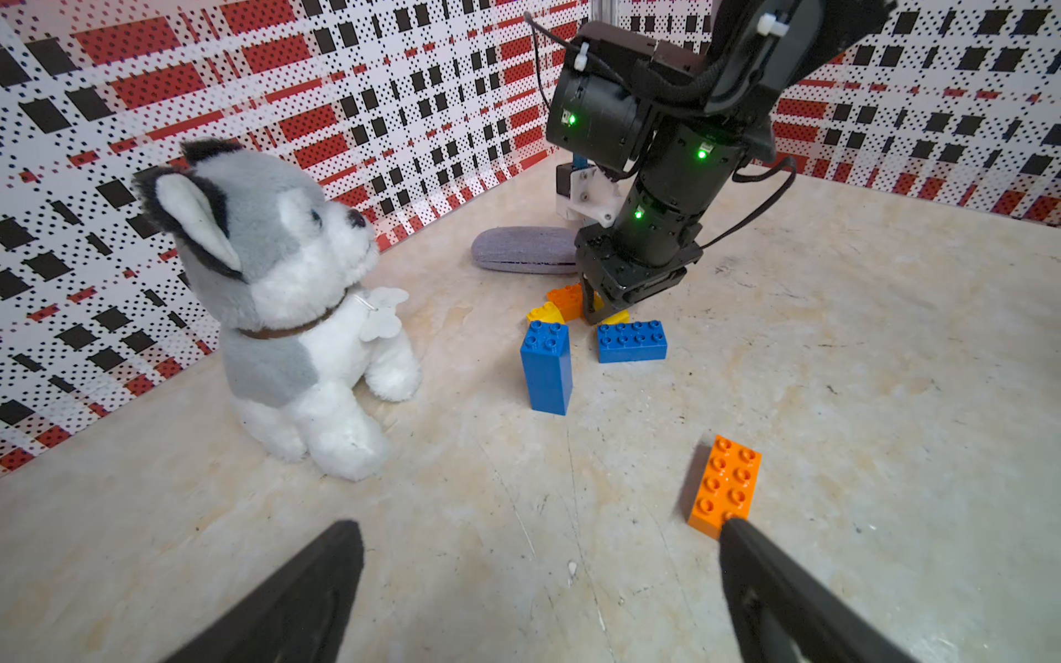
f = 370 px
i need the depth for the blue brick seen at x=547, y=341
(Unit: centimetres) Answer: Depth: 28.7 centimetres.
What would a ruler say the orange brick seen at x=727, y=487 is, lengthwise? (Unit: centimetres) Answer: 6.5 centimetres or so.
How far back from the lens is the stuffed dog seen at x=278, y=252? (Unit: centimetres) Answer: It's about 22.5 centimetres away.
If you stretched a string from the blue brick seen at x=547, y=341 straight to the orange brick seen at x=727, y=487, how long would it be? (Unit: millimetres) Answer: Just about 158 millimetres.
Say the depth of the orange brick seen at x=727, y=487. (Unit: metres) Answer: Depth: 0.259 metres.
